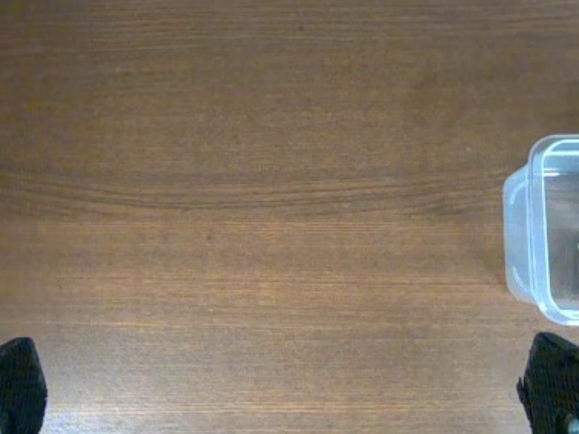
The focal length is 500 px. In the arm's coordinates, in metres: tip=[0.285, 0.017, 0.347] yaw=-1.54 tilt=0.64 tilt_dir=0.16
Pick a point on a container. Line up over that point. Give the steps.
Container: at (561, 170)
Spot straight below the gripper: (324, 297)
Gap right in the picture: about 0.213 m
Gap up in the picture: about 0.114 m
Picture right, in the arm's axes = (cos(yaw), sin(yaw)) = (cos(-1.54), sin(-1.54)) = (0.031, -1.000)
Picture up, in the arm's axes = (-sin(yaw), cos(yaw)) = (1.000, 0.031)
Move = gap right * picture right + gap up * picture up = 0.213 * (0.031, -1.000) + 0.114 * (1.000, 0.031) = (0.121, -0.209) m
New position = tip + move = (0.285, 0.017) + (0.121, -0.209) = (0.406, -0.192) m
Distance to move = sqrt(0.121^2 + (-0.209)^2) = 0.241 m
Lined up already (within 0.02 m)? 0.241 >= 0.02, so no
